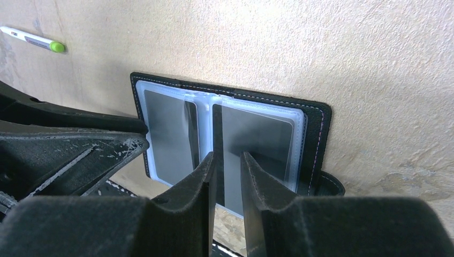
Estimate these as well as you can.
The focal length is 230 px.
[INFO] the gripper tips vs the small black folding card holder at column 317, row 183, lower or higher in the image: higher
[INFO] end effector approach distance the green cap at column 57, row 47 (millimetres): 125
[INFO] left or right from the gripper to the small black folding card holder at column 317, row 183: right
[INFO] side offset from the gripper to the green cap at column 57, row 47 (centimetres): left: 17.0
